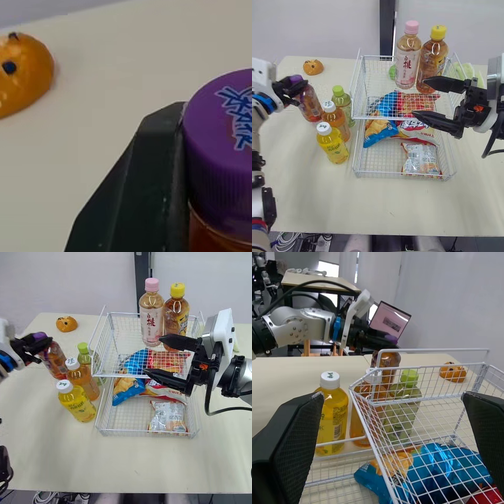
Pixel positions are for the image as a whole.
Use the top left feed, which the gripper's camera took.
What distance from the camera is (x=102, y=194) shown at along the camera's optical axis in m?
0.07

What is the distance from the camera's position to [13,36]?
1.348 feet

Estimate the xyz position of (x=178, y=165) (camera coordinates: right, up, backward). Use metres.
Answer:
(0.008, -0.006, -0.074)

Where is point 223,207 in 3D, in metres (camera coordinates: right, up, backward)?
(0.016, -0.014, -0.077)

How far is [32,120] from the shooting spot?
0.40 m

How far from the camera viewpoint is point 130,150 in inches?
3.02

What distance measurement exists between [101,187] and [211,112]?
0.084 feet

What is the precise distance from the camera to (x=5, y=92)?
0.39m

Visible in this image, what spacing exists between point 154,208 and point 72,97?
0.35 meters

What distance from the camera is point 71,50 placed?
0.47 meters

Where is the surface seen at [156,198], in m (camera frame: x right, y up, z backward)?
(0.005, -0.010, -0.066)

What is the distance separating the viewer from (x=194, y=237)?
0.09 meters

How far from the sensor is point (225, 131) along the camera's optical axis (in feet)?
0.26

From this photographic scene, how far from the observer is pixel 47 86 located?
418 millimetres
